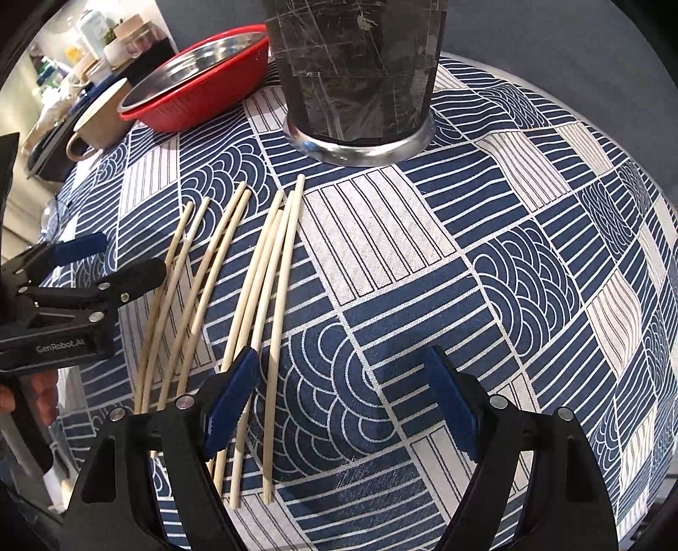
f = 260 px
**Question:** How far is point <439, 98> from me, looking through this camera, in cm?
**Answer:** It's about 18.2cm away.

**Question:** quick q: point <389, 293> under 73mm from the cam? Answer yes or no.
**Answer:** no

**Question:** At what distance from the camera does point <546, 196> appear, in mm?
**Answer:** It's roughly 143mm from the lens.

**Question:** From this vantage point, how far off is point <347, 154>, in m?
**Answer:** It's roughly 0.153m from the lens.

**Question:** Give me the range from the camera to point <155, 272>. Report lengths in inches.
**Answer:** Roughly 5.0in.

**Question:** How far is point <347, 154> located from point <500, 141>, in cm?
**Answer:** Best guess: 13.2cm.

